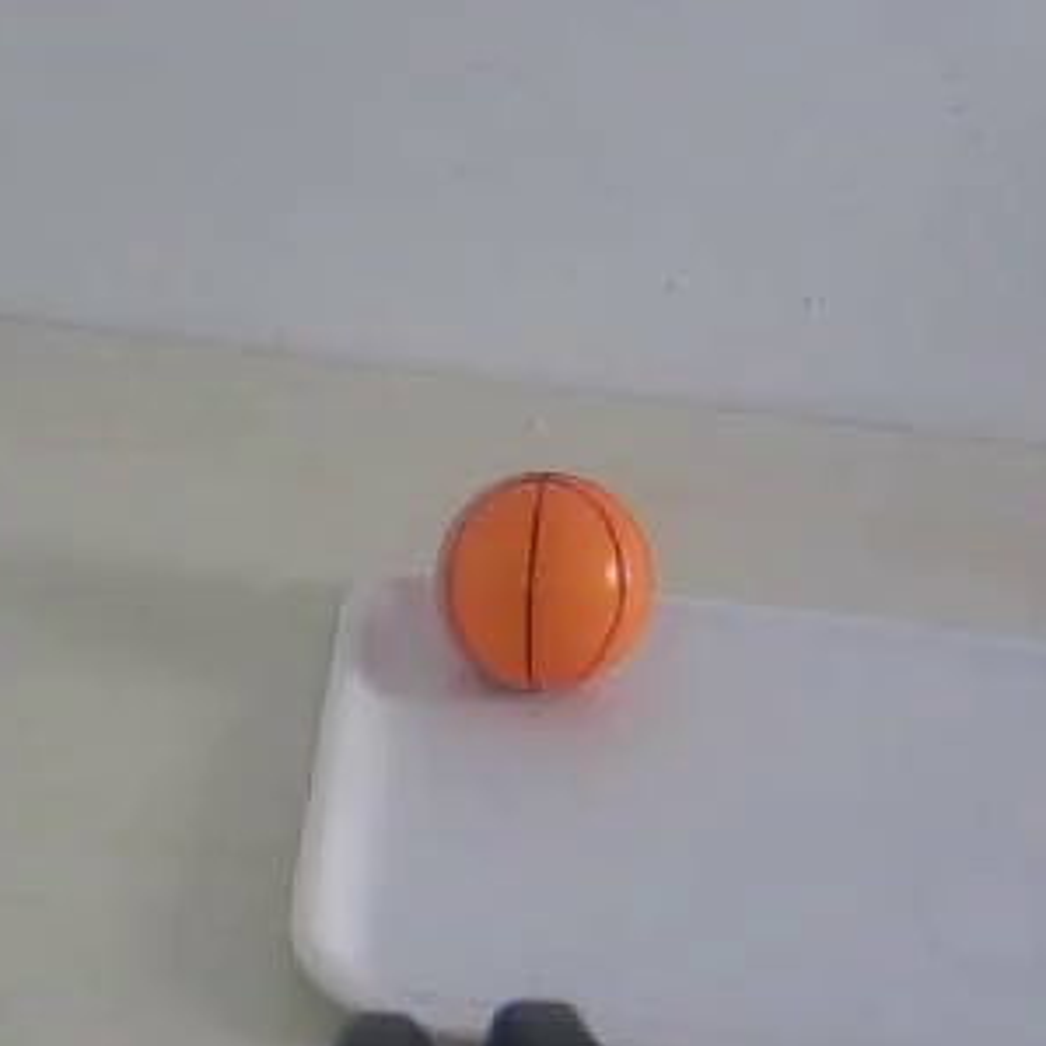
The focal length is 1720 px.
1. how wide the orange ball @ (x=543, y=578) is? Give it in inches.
2.3 inches
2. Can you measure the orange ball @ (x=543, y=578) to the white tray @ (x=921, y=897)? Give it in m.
0.127 meters
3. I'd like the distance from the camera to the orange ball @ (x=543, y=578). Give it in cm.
45.3 centimeters
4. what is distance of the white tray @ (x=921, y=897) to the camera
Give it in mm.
435 millimeters
